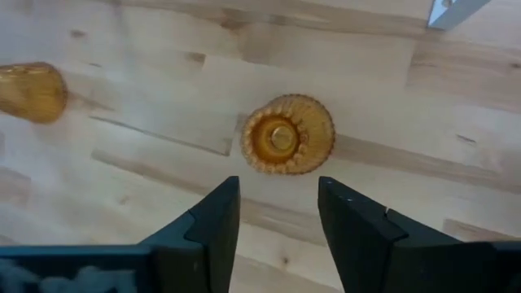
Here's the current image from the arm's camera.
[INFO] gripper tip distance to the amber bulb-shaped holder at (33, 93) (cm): 30.5
